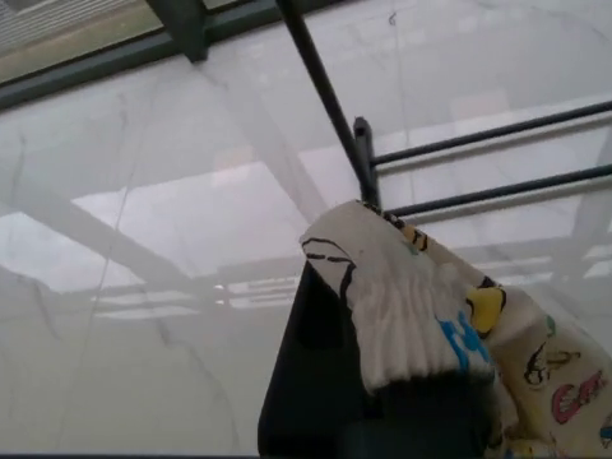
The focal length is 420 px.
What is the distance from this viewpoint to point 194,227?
42.56 inches

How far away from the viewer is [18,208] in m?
1.391

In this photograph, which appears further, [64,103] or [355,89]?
[64,103]

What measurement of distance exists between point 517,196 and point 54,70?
169.8 cm

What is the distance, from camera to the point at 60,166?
1421 mm

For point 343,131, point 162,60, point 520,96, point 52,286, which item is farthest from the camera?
point 162,60

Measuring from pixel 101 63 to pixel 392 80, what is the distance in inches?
42.98

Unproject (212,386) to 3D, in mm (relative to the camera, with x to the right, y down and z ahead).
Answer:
(-194, 326, 858)

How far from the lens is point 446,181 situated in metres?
0.887

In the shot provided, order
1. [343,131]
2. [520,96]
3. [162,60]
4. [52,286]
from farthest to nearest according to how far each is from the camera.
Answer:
[162,60]
[52,286]
[520,96]
[343,131]

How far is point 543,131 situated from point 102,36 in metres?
1.469

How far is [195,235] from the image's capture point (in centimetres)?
106.8

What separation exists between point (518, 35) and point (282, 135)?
0.635 m

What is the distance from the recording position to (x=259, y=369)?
0.841 metres

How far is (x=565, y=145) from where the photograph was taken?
2.730 ft

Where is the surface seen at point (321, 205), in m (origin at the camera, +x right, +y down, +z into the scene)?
(0.037, -0.055, 0.960)

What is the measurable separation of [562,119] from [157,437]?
1.056m

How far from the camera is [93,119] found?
1482 mm

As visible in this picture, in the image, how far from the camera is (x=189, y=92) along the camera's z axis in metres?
1.358

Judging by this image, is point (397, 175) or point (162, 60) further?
point (162, 60)

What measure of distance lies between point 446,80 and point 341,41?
0.367 metres

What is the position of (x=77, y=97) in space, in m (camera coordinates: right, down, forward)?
(-0.876, -0.506, 1.589)

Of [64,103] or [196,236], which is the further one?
[64,103]
